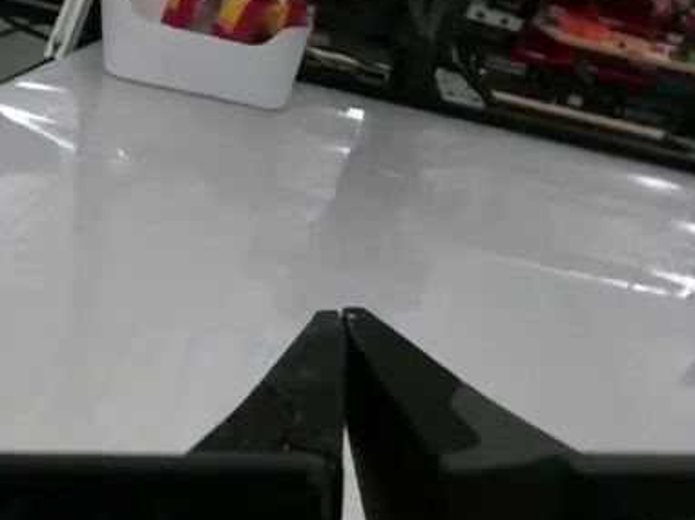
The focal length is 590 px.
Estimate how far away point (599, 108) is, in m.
2.697
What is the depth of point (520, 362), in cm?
30.4
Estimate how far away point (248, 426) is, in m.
0.063
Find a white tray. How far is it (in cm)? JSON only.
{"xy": [161, 55], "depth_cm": 53.2}
